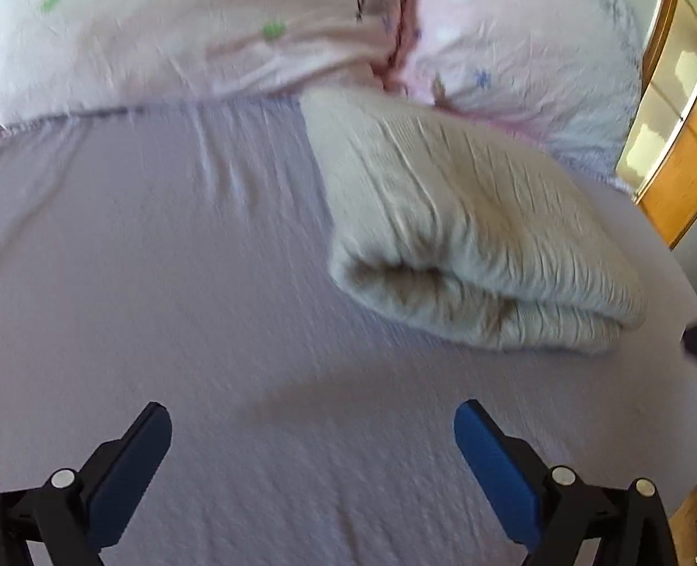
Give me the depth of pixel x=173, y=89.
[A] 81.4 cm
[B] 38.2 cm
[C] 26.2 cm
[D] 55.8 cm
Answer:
C
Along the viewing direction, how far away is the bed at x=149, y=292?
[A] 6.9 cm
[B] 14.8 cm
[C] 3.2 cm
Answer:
B
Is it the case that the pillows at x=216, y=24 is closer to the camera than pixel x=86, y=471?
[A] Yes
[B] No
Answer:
B
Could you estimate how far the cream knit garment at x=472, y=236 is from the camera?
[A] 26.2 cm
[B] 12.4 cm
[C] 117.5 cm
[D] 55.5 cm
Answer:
B
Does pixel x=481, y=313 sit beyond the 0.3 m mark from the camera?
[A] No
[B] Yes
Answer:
A
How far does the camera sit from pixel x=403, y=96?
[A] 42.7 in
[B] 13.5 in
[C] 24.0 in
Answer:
B
